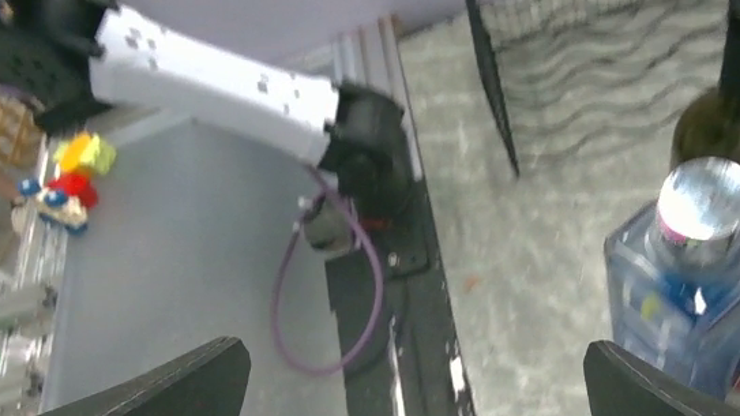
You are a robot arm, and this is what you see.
Suppose a hand presses on the camera-view right side of the dark green wine bottle located at (739, 124) and shoves it sideways; will the dark green wine bottle located at (739, 124) go toward the gripper or away from the gripper?

Toward the gripper.

Would `dist(the dark green wine bottle located at (739, 124)) > dist(the labelled bottle located at (694, 263))` evaluate to true, with dist measured from the camera?

Yes.

Should someone behind the camera, looking the same way, grab the labelled bottle located at (694, 263) with their left or right hand to avoid reaching across their body?

Right.

If this image is rotated 90 degrees counterclockwise, would the dark green wine bottle located at (739, 124) end up above or below the gripper?

Above.

If grasping right here misses the labelled bottle located at (694, 263), was the gripper too far to the right or left in the camera view?

Left.

